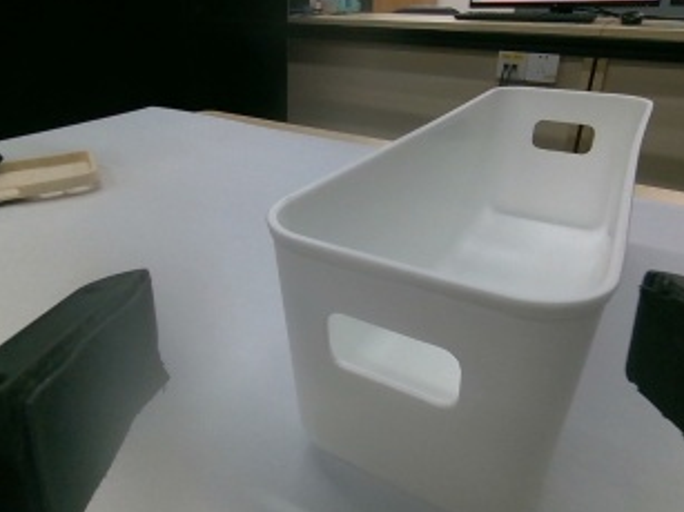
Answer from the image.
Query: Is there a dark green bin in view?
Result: no
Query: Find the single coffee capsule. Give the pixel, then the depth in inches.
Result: not visible
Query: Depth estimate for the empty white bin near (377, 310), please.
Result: 5.1in
